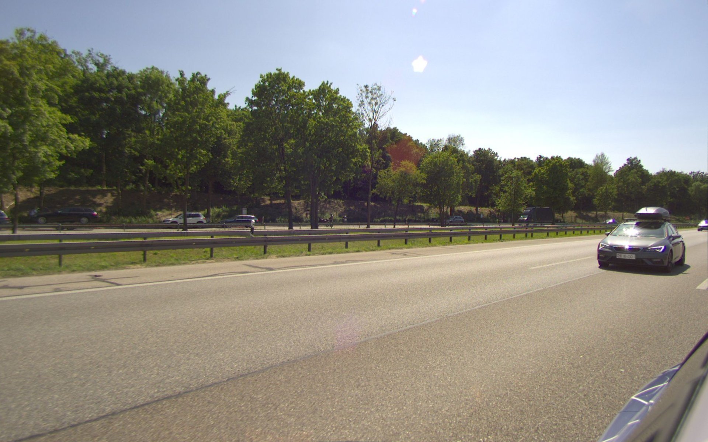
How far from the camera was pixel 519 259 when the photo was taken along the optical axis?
506 inches

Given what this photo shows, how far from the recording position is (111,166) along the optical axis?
40.3 meters

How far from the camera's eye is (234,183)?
146ft

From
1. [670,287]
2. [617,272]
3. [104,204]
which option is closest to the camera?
[670,287]

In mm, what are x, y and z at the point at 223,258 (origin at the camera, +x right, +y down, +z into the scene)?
(-4122, 1320, 11989)

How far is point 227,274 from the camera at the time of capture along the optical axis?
9.10m

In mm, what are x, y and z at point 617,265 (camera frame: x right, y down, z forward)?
(8324, 1471, 11376)

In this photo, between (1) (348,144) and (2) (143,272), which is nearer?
(2) (143,272)

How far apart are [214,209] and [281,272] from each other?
49010 mm

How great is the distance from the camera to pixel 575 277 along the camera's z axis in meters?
9.00

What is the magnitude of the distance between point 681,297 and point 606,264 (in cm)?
537

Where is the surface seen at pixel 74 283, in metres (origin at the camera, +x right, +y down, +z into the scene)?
(-5.83, 1.36, 7.76)

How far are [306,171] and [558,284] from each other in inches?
881

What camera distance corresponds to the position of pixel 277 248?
16.6 metres

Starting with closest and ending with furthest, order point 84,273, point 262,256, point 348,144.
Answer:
1. point 84,273
2. point 262,256
3. point 348,144

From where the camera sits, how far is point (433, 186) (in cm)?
4032

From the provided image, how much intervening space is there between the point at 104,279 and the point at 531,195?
50067mm

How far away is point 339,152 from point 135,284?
69.1ft

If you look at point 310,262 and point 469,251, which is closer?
point 310,262

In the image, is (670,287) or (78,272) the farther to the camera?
(78,272)

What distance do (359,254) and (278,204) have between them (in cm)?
5070

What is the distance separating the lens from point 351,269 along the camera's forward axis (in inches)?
398

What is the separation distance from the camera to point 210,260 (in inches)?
457
